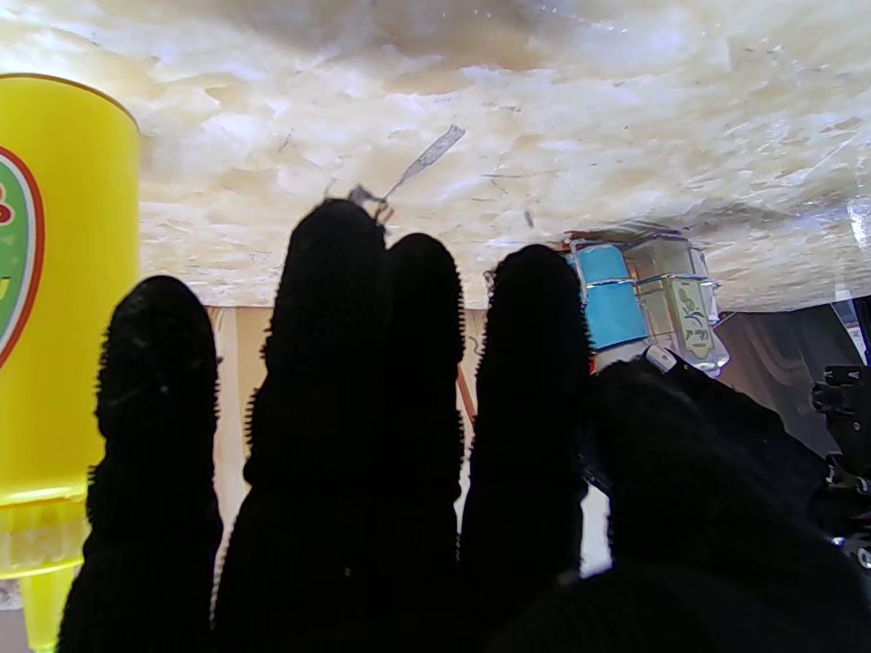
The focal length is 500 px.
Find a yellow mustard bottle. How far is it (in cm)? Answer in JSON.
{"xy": [39, 309], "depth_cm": 12.9}
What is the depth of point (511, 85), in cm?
16.8
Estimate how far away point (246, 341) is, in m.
0.41
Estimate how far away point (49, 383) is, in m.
0.13
